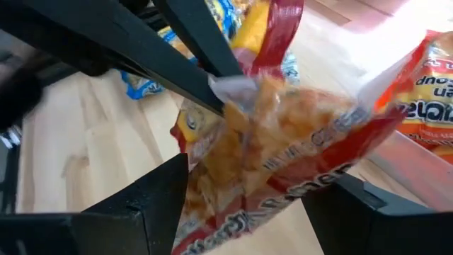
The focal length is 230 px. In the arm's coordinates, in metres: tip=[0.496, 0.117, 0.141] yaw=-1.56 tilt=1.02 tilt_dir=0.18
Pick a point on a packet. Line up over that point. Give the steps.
Packet: at (283, 148)
Where the gripper would land: (247, 166)
Offset right in the picture ≈ 0.017 m
Offset up in the picture ≈ -0.015 m (measured parallel to the ground, though from here the point appears above the landing spot)
Picture right, in the arm's axes = (cos(yaw), sin(yaw)) = (cos(-1.56), sin(-1.56)) = (0.011, -1.000)
Picture up, in the arm's axes = (-sin(yaw), cos(yaw)) = (1.000, 0.011)
Move = offset right * picture right + offset up * picture up = 0.017 * (0.011, -1.000) + (-0.015) * (1.000, 0.011) = (-0.015, -0.017) m
Target = tip + move = (0.496, 0.117) + (-0.015, -0.017) = (0.481, 0.100) m
Distance to move = sqrt((-0.015)^2 + (-0.017)^2) = 0.023 m
Lined up already (within 0.02 m)? 0.023 >= 0.02, so no
